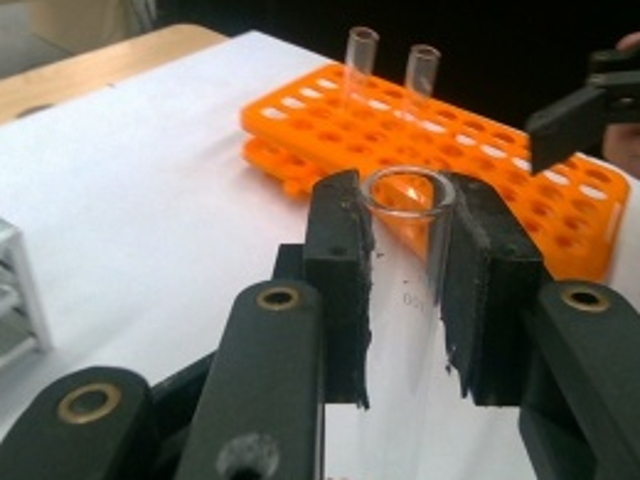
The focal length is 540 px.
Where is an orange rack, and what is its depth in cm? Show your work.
Pixel: (323, 131)
Edge pixels: (246, 108), (620, 224)
Span in the image = sqrt((620 - 246)**2 + (224 - 108)**2) = 392 px
True span ~ 24.6 cm
Distance from the camera = focal length * true span / span in the image = 540 * 24.6 / 392 = 33.9 cm
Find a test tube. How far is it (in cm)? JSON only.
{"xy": [360, 55], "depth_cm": 31.4}
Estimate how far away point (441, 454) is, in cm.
23.9
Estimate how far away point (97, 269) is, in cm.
29.4
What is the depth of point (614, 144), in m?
0.24
